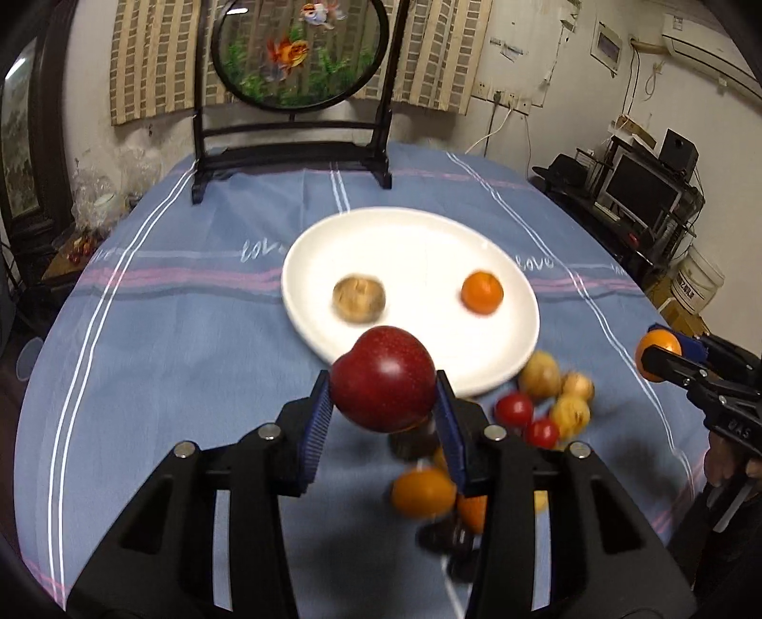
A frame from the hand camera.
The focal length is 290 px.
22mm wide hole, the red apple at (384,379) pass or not no
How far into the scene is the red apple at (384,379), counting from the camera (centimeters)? roughly 9.9cm
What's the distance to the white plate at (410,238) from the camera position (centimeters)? roughly 35.8cm
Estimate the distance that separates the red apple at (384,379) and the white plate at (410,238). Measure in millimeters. roughly 282mm
